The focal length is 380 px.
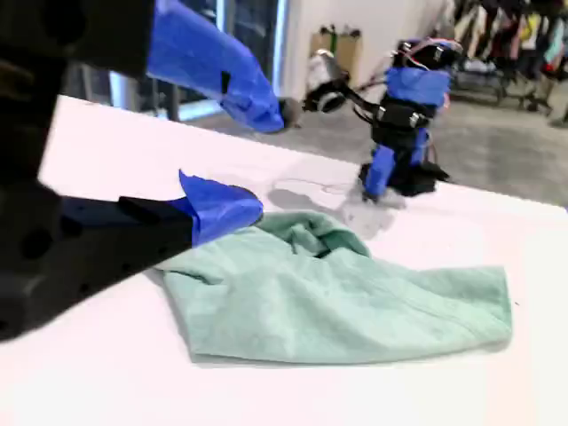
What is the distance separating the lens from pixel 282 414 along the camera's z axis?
0.183 m

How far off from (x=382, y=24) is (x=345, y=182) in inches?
117.62

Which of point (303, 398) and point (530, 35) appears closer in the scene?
point (303, 398)

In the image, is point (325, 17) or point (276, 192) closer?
point (276, 192)

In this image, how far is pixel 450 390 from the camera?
207 mm

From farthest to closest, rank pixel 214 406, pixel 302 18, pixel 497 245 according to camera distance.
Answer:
pixel 302 18 → pixel 497 245 → pixel 214 406

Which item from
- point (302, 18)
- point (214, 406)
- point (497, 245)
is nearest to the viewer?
point (214, 406)

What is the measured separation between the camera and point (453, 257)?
33.3 cm

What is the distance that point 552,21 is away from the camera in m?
3.334

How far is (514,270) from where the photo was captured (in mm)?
330

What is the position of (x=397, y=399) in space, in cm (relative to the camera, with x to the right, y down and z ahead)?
(4.7, 10.9, 19.8)

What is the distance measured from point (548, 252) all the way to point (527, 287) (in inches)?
3.23

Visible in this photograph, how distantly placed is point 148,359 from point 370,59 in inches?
129.39

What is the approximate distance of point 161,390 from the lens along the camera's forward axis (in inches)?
7.42

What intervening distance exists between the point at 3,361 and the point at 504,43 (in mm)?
4203

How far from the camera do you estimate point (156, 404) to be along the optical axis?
0.182 metres

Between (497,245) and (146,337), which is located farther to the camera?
(497,245)

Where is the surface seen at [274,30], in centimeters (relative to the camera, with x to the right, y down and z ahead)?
(-21.9, -144.5, 290.5)

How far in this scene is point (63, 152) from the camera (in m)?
0.472

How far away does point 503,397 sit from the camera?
0.682 feet

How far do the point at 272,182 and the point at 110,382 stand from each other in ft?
0.972

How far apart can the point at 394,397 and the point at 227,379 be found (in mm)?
86

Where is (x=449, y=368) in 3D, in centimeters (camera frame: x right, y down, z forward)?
(8.2, 10.2, 22.1)
